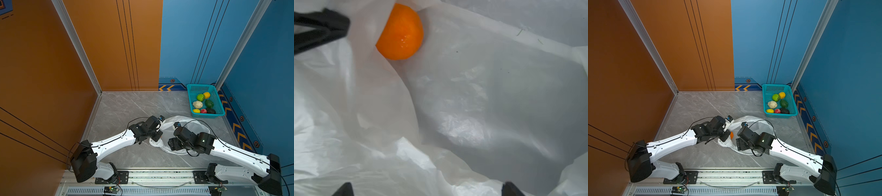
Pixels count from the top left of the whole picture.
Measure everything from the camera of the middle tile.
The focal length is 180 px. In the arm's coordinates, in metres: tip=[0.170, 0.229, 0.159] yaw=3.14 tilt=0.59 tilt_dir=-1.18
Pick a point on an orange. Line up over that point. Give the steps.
Orange: pixel (400, 31)
Going straight down, the gripper lands at: (454, 139)
Error right in the image: about -0.055 m
Error up in the image: about 0.119 m
Image right, in the arm's axes = (cos(yaw), sin(yaw)) = (cos(3.14), sin(3.14)) = (-1.000, 0.002)
Image up, in the arm's axes = (-sin(yaw), cos(yaw)) = (-0.002, -1.000)
Move = error right * image right + error up * image up = -0.055 * (-1.000, 0.002) + 0.119 * (-0.002, -1.000) = (0.055, -0.119) m
Goal = tip + move = (0.170, 0.229) + (0.055, -0.119) = (0.225, 0.110) m
Length of the move = sqrt(0.055^2 + (-0.119)^2) = 0.131 m
Lined up already (within 0.02 m)? 0.131 >= 0.02, so no
